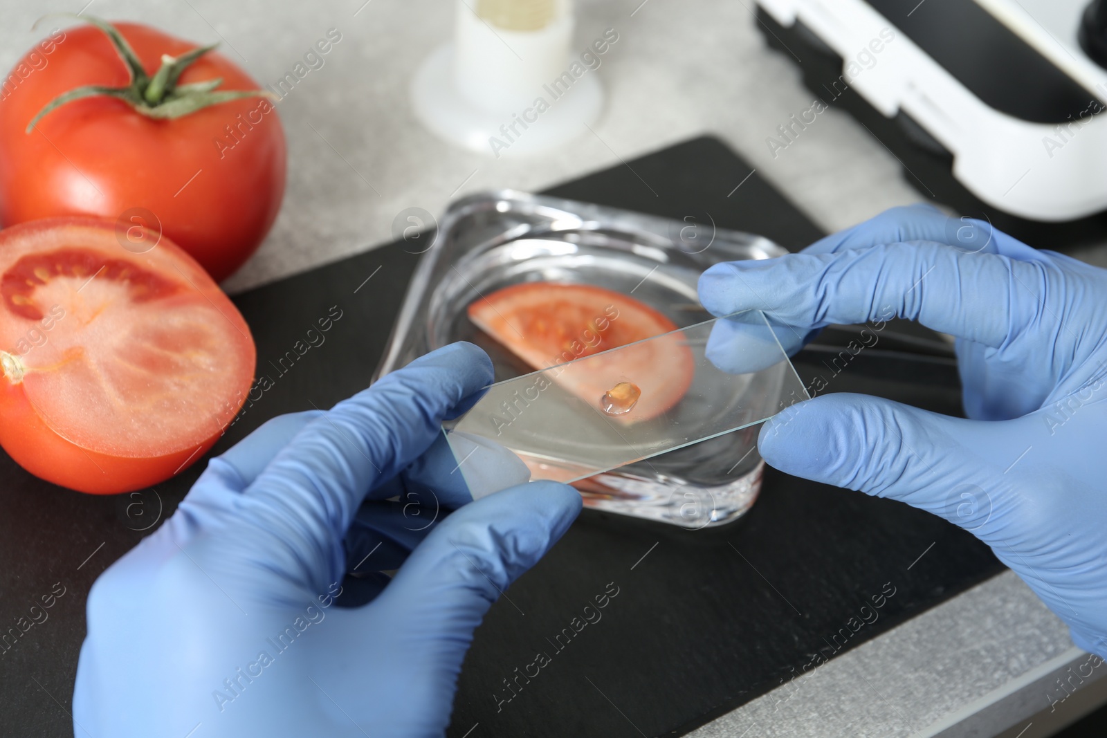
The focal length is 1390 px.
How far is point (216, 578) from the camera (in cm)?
24.0
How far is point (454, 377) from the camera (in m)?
0.27
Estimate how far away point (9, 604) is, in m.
0.28
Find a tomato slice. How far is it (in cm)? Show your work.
Pixel: (590, 333)
Opposite edges: (477, 300), (690, 380)
Size in pixels = sqrt((690 - 477)^2 + (380 - 300)^2) = 228 px
True size: about 5.2 cm
Distance = focal length * true size / size in pixels = 1390 * 5.2 / 228 = 31.7 cm
